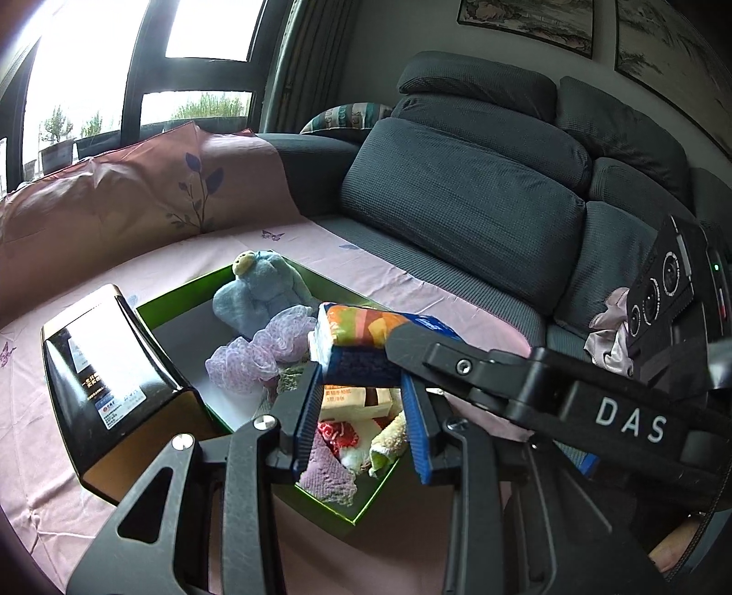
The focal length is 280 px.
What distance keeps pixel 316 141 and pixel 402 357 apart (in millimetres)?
825

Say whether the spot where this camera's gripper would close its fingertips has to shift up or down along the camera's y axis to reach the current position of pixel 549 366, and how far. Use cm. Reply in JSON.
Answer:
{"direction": "up", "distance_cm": 2.2}

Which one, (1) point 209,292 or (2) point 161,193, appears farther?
(2) point 161,193

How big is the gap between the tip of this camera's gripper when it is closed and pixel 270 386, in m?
0.12

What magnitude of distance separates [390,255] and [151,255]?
1.622 ft

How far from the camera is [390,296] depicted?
45.4cm

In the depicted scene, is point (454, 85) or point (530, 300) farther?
point (454, 85)

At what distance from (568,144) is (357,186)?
64.8 cm

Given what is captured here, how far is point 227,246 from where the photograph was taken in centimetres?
46.6

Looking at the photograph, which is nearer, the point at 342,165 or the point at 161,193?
the point at 161,193

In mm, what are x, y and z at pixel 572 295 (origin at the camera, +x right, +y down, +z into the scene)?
(496, -9, 544)

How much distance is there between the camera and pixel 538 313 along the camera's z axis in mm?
577

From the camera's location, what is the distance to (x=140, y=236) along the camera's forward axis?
395mm

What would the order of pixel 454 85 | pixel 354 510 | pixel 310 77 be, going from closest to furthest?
1. pixel 354 510
2. pixel 454 85
3. pixel 310 77

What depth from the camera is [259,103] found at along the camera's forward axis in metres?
1.05

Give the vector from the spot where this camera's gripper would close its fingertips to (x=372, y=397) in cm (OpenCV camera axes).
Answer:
(0.4, 3.0, 5.0)

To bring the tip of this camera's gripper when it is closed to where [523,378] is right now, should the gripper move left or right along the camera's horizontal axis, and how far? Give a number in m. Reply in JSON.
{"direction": "right", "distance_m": 0.033}

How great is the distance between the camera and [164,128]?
2.587 ft

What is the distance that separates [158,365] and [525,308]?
64.8 centimetres

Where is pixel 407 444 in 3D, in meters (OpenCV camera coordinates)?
(0.026, 0.090, 0.157)

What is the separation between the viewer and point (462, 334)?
412mm

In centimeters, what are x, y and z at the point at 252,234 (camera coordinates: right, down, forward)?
(-23.5, -13.5, 53.5)

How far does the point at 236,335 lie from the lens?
11.75 inches

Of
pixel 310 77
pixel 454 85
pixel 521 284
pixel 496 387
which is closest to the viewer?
pixel 496 387

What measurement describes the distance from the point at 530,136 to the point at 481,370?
840mm

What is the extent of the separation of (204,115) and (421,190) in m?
1.09

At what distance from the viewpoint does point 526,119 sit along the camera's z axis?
610 mm
